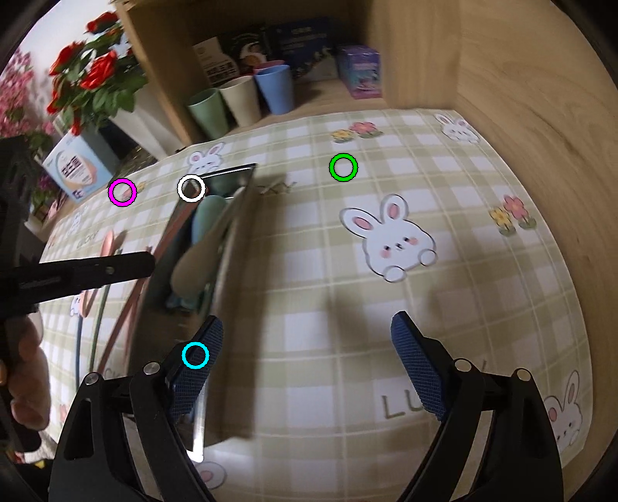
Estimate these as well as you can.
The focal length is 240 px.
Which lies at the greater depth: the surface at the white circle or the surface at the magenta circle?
the surface at the magenta circle
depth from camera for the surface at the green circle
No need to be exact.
about 28 centimeters
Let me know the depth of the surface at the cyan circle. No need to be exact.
about 8 centimeters
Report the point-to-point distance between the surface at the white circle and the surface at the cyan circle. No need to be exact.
about 24 centimeters
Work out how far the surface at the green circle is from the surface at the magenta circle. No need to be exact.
about 46 centimeters
